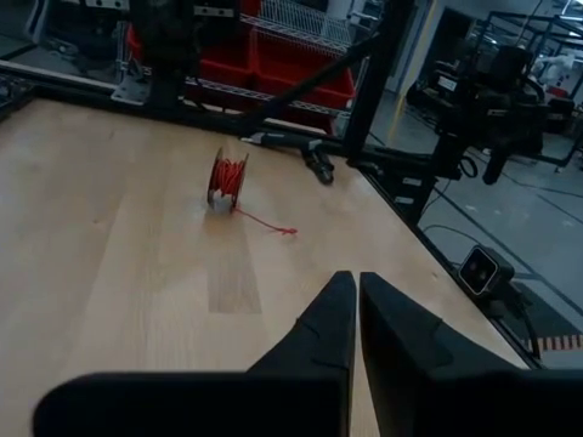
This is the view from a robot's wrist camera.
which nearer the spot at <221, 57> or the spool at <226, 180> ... the spool at <226, 180>
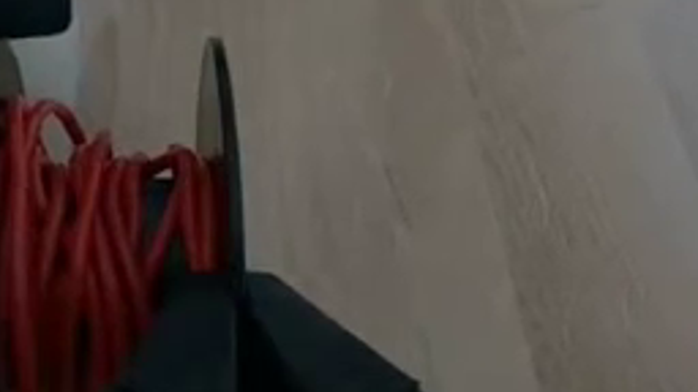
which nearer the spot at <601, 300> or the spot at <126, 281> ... the spot at <126, 281>
